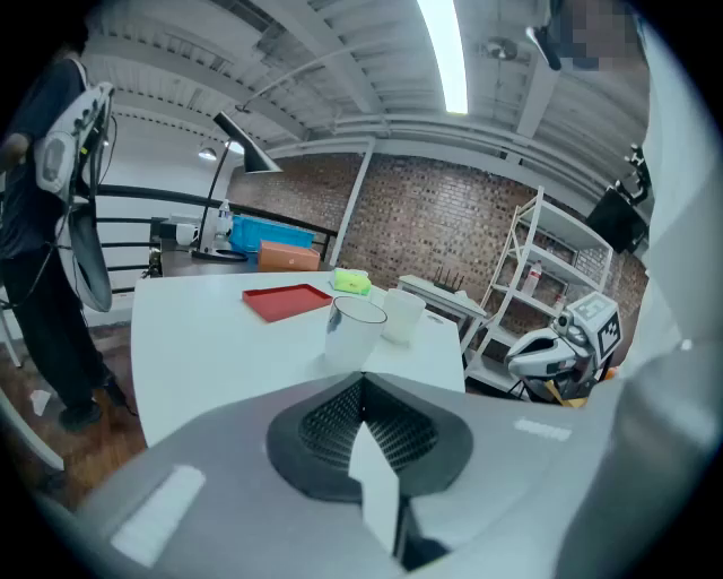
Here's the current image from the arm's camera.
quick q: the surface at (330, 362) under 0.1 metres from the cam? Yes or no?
no
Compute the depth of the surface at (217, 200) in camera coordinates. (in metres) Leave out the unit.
1.064
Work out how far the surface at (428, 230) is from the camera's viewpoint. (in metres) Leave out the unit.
2.085
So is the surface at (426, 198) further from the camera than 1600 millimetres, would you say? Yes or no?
yes
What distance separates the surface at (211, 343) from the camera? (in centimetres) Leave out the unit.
18.5
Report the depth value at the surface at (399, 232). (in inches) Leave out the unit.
89.3
